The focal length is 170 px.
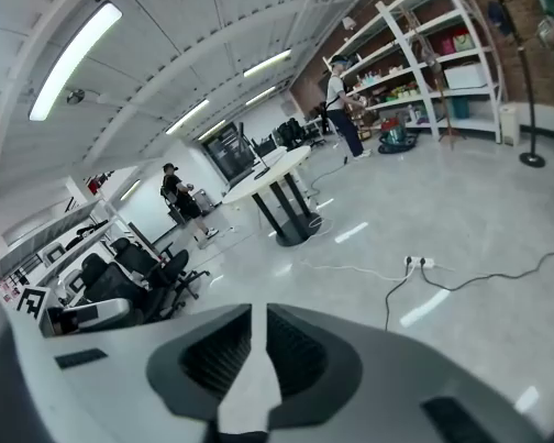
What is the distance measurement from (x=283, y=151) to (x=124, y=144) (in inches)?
139.19

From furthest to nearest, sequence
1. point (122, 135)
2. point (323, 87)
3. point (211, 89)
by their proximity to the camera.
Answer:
1. point (323, 87)
2. point (211, 89)
3. point (122, 135)

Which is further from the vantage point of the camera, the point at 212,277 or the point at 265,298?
the point at 212,277

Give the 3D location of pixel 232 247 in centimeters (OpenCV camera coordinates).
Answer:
(-64.2, 38.5, 230.9)

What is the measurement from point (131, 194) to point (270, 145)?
4.85m

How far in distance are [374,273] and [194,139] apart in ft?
20.33

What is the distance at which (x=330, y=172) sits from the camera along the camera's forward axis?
106.42 inches

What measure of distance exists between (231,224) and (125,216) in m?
4.45

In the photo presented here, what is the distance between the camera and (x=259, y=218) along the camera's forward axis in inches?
105.11

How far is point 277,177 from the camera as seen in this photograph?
110.9 cm

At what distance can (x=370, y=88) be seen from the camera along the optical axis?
106.38 inches

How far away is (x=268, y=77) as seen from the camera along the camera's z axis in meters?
4.55

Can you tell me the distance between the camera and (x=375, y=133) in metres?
3.13

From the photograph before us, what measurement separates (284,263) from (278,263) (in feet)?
0.21

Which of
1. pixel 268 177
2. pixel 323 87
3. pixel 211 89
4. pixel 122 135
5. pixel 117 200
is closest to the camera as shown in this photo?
pixel 268 177

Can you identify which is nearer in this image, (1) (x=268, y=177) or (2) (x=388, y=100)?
(1) (x=268, y=177)

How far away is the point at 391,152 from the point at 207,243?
11.475 feet

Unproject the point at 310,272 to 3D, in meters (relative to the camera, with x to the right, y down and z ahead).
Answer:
(0.262, 0.389, 1.239)

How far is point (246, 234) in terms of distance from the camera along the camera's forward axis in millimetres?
2433

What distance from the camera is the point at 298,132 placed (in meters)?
4.82

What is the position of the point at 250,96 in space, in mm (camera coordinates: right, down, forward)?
(-854, -4370, 4885)

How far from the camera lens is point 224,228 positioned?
3.26 m

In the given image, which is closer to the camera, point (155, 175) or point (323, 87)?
point (323, 87)
